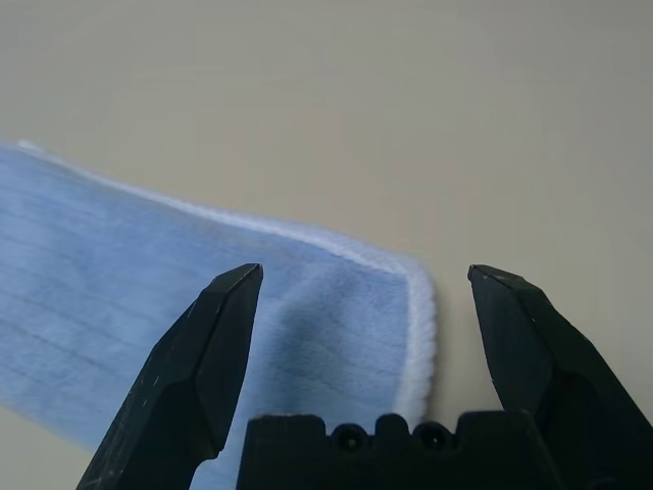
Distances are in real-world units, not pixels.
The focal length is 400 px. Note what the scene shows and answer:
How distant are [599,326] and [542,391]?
0.097 m

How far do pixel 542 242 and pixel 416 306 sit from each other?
0.068 m

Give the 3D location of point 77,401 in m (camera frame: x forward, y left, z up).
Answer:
(0.146, 0.089, -0.056)

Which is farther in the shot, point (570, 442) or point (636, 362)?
point (636, 362)

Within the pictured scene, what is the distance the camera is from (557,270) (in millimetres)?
172

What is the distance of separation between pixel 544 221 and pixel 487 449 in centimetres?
15.4

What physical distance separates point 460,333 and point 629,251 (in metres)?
0.088

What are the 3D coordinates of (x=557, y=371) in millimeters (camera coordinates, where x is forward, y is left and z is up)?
(77, -45, -24)

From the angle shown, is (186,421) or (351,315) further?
(351,315)

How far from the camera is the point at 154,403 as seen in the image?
7.1cm

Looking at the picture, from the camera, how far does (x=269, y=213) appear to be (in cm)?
19.7

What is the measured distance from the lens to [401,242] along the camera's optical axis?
0.185 metres

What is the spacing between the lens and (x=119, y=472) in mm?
62

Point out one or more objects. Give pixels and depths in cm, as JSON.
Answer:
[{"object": "towel", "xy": [296, 316], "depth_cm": 16.4}]

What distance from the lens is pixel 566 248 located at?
0.179 meters

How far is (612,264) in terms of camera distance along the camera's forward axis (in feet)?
0.566

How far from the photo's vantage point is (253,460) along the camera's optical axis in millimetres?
62
